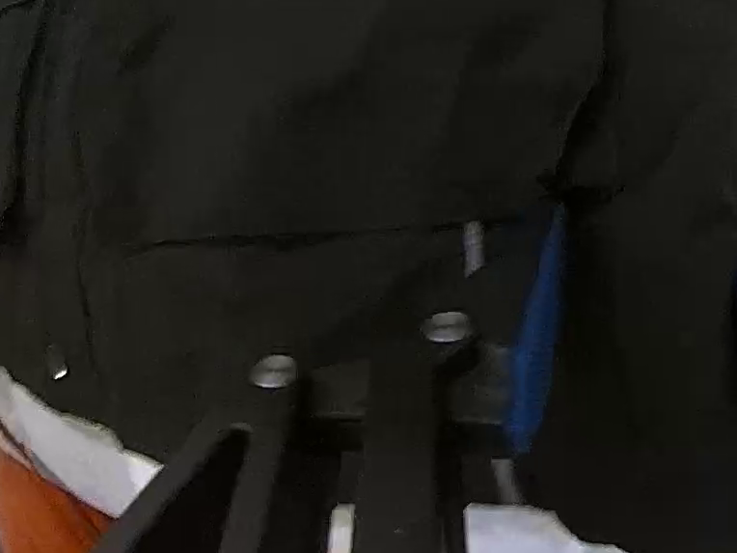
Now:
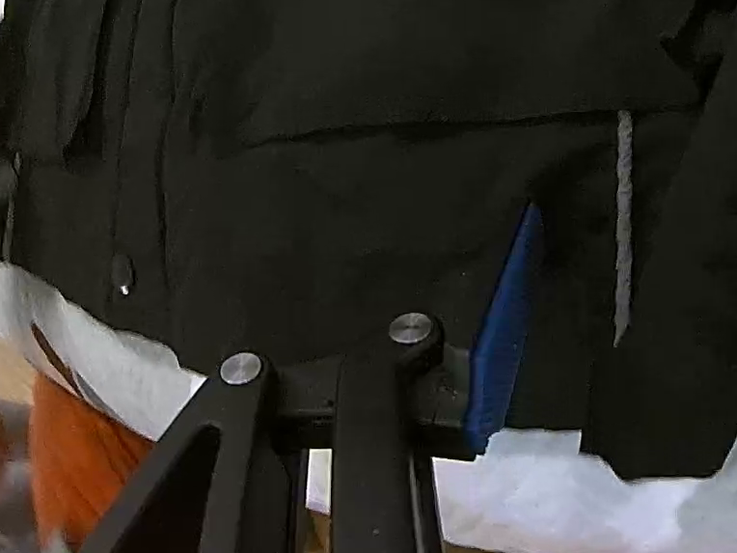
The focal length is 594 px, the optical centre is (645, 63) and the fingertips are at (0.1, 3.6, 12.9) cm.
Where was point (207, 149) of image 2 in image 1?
[116, 241]
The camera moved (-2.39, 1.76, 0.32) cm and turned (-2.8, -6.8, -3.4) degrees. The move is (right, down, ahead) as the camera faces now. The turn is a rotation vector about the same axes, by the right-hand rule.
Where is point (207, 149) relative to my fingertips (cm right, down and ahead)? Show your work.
Match in image 1: (116, 241)
Lens distortion: too large to triangulate
Depth: about 15.0 cm
Right of the camera: about -14.0 cm
Down from the camera: about 2.7 cm
Offset = (right, down, depth) - fingertips = (-14.0, 2.7, 15.0) - (0.1, 3.6, 12.9) = (-14.1, -0.9, 2.1) cm
Is that point where the fingertips would close? no
